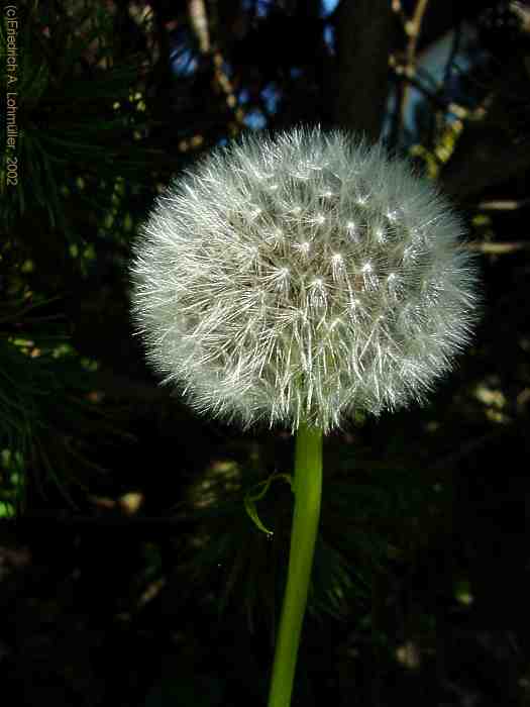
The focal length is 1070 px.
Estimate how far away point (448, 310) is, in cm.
15.2
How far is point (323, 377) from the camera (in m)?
0.146
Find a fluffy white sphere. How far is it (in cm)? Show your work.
Position in the image: (301, 283)
Edges: (134, 280), (473, 283)
Span in pixels = sqrt((473 - 134)^2 + (283 - 280)^2) = 339 px
Actual span ≈ 4.8 cm
Distance = focal length * actual span / span in pixels = 1070 * 4.8 / 339 = 15.2 cm
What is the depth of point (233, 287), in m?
0.149
